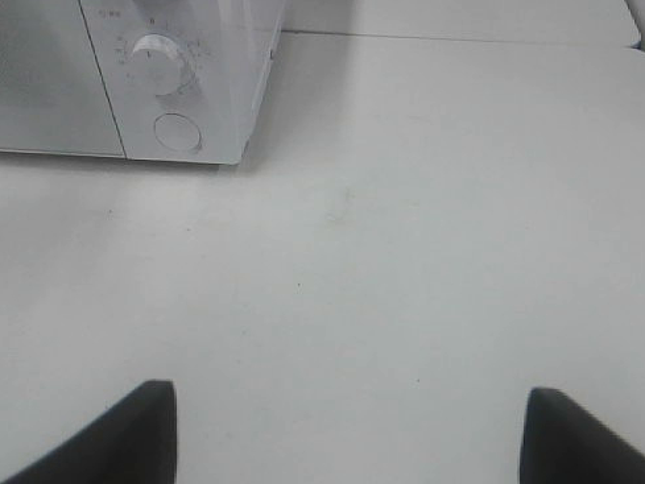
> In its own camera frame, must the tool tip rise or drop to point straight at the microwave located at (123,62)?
That's a move up.
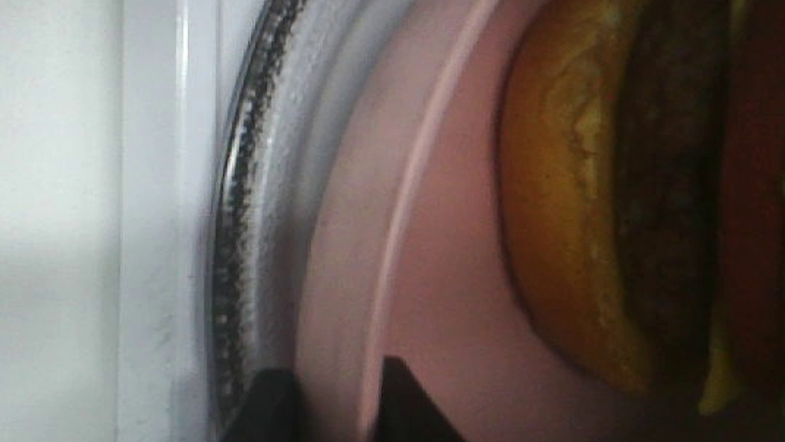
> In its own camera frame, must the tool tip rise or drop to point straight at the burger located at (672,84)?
That's a move up.
